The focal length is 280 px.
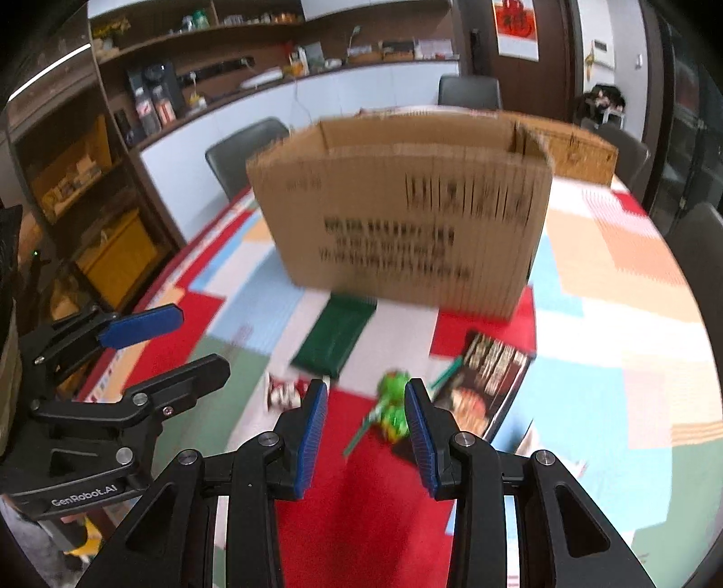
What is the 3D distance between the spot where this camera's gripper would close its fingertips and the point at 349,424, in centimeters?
8.6

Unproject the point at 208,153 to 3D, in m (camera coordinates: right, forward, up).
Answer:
(-0.496, 0.670, 0.497)

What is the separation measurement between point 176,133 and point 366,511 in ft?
3.881

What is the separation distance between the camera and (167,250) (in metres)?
0.928

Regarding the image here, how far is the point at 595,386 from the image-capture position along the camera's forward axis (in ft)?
0.562

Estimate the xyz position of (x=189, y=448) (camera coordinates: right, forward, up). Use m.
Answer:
(-0.163, 0.198, -0.126)

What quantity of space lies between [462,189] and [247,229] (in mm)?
375

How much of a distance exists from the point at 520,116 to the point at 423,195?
517 millimetres

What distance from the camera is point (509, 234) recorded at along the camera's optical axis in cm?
16.0

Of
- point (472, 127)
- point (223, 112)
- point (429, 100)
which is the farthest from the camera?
point (429, 100)

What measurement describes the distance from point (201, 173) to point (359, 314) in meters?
1.040

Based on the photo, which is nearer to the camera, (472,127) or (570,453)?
(570,453)

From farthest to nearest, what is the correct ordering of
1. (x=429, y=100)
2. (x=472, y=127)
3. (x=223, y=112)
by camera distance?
1. (x=429, y=100)
2. (x=223, y=112)
3. (x=472, y=127)

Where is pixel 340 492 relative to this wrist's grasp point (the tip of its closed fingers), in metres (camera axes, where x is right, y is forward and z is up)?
(-0.019, 0.036, -0.090)

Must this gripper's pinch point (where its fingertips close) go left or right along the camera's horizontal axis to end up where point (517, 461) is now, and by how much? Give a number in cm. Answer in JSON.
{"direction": "right", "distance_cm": 4.6}

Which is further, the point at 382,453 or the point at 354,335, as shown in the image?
the point at 354,335

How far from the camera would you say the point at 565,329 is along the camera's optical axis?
0.695ft

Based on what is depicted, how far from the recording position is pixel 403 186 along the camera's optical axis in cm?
16.2

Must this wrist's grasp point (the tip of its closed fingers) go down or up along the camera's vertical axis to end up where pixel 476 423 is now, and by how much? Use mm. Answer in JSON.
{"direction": "down", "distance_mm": 39}

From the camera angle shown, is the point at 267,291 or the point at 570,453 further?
the point at 267,291

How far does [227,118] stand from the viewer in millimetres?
874

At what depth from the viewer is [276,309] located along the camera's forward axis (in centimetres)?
28.9

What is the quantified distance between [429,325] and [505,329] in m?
0.070

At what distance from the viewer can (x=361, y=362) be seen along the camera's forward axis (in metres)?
0.231

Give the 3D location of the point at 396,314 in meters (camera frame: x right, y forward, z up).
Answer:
(0.029, 0.257, -0.003)

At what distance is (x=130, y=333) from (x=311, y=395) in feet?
0.396

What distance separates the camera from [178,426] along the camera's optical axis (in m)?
0.213
